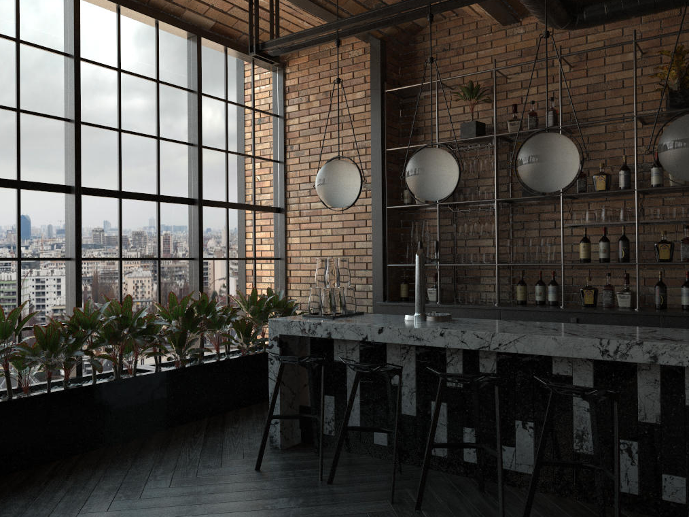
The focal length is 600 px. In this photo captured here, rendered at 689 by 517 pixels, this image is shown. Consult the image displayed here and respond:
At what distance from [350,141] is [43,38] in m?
2.88

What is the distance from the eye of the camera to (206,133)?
5.83 metres

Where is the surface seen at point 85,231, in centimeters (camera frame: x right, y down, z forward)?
(-205, -21, 478)

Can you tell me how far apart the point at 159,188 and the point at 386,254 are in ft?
7.30

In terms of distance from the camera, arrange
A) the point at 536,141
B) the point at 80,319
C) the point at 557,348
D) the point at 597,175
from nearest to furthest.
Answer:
the point at 557,348, the point at 536,141, the point at 80,319, the point at 597,175

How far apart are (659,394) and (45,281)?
4.12 m

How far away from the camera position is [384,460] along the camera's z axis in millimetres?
3907

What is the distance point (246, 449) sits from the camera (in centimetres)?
418

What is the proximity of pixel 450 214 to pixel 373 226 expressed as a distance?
2.51ft

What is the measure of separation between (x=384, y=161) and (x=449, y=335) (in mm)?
2933

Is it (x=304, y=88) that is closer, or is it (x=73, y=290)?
(x=73, y=290)

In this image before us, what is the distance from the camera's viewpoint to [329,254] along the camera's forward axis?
6.31m

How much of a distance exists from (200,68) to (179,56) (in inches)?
8.4

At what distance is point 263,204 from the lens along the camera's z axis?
6471 millimetres

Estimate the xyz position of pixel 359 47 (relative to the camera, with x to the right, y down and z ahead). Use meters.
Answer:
(0.15, -2.13, 6.10)

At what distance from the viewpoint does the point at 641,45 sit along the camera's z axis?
4972mm

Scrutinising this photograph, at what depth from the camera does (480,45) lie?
578 cm

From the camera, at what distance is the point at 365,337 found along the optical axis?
147 inches

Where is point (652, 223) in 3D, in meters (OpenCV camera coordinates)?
(2.52, -0.29, 4.92)

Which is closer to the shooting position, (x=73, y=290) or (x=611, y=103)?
(x=73, y=290)

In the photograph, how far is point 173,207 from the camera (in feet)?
18.0

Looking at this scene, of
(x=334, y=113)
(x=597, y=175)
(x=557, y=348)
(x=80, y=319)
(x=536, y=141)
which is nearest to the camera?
(x=557, y=348)

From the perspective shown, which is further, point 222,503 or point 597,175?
point 597,175
